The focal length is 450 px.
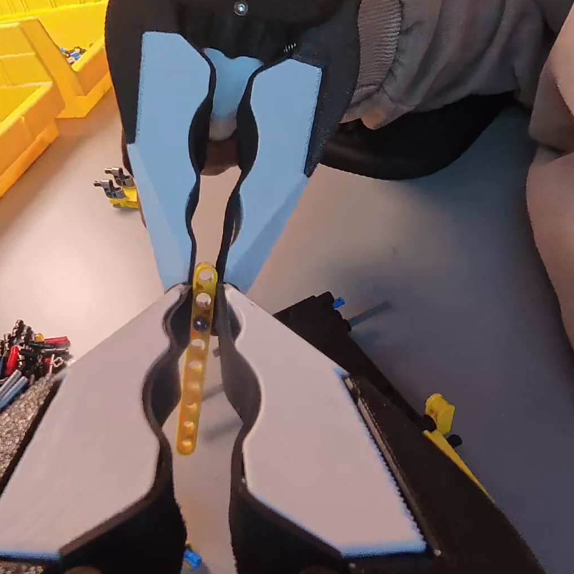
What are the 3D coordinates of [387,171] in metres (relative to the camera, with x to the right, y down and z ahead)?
(0.067, -0.081, 0.357)

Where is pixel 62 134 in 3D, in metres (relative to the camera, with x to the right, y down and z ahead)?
(-0.249, -0.165, 0.481)

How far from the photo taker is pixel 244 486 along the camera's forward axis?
0.229ft

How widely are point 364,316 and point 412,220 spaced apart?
0.301ft

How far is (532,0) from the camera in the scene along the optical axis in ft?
1.078

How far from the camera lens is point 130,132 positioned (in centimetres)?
15.5

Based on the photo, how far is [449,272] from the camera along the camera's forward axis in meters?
0.294

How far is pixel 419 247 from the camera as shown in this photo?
31.1cm

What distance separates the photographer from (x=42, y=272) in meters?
0.328

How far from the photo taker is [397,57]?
305 mm

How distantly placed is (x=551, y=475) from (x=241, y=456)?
0.605ft

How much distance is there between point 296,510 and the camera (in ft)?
0.220

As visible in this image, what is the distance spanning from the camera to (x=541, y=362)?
246 mm

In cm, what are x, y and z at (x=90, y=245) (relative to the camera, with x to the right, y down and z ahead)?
(-15.9, -3.3, 34.5)

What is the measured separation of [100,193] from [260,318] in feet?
1.094
